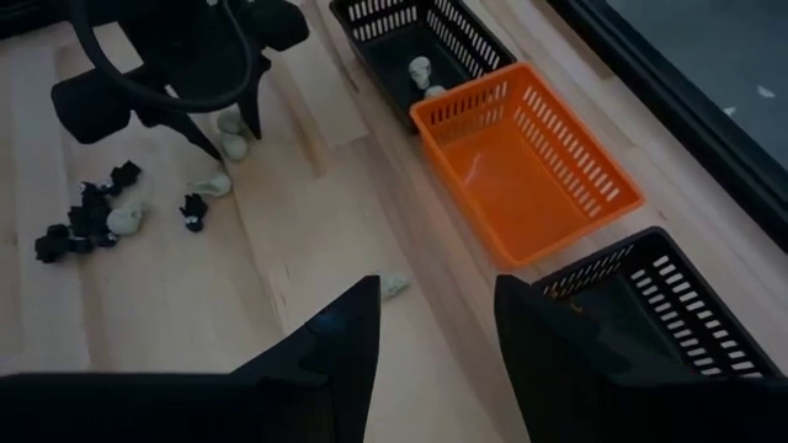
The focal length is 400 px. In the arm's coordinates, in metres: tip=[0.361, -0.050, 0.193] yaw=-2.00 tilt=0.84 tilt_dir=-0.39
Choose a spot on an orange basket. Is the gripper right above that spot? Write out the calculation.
Orange basket: at (539, 188)
Where the gripper would land: (423, 378)
Offset right in the picture ~ 0.106 m
Offset up in the picture ~ 0.154 m
Picture right, in the arm's axes = (cos(yaw), sin(yaw)) = (cos(-2.00), sin(-2.00)) = (-0.416, -0.909)
Picture up, in the arm's axes = (-sin(yaw), cos(yaw)) = (0.909, -0.416)
Move = offset right * picture right + offset up * picture up = 0.106 * (-0.416, -0.909) + 0.154 * (0.909, -0.416) = (0.096, -0.160) m
New position = tip + move = (0.361, -0.050) + (0.096, -0.160) = (0.457, -0.210) m
Length of the move = sqrt(0.096**2 + (-0.160)**2) = 0.187 m
Lined up (within 0.02 m)? 0.187 >= 0.02, so no
